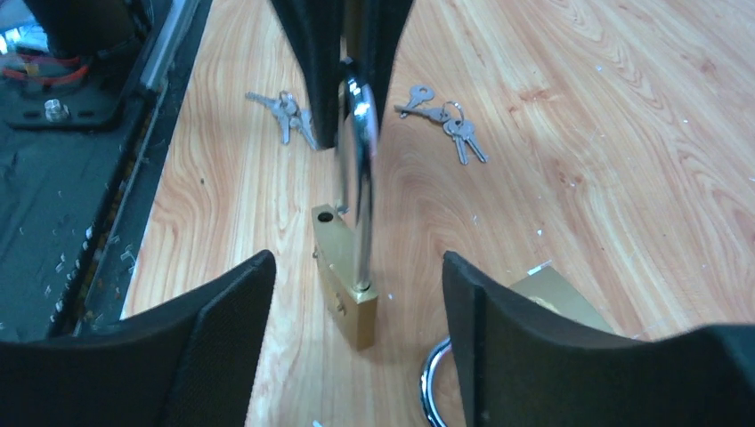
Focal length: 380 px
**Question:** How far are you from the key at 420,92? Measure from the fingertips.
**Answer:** 20.1 cm

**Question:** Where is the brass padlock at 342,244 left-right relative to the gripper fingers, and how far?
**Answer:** left 0.8 cm

